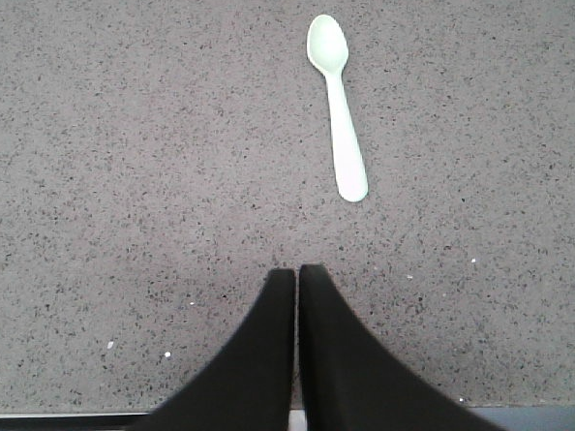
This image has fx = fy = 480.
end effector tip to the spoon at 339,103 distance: 10.1in.
